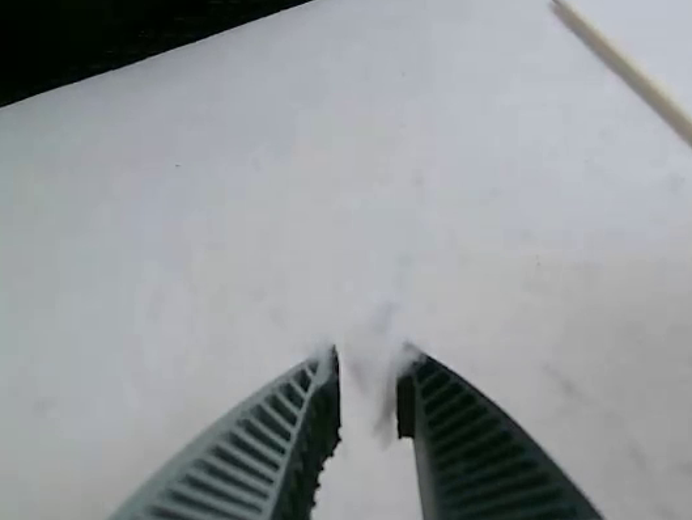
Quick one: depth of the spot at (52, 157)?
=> 11.9 in
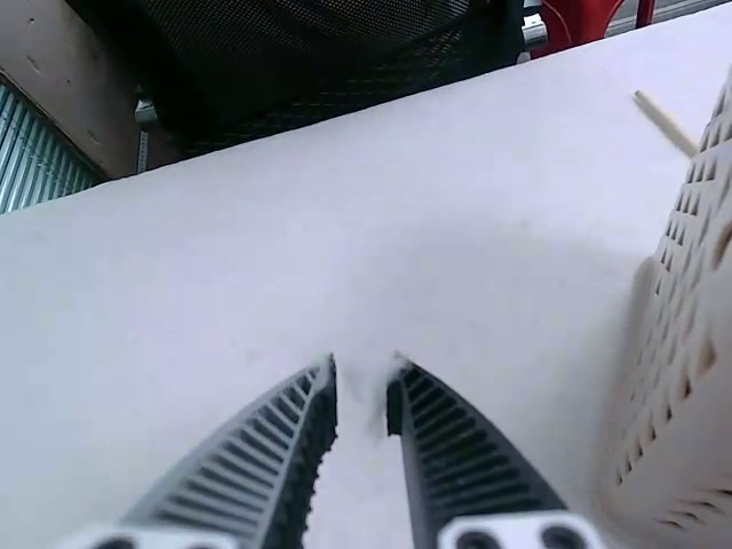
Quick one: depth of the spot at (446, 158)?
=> 13.6 in
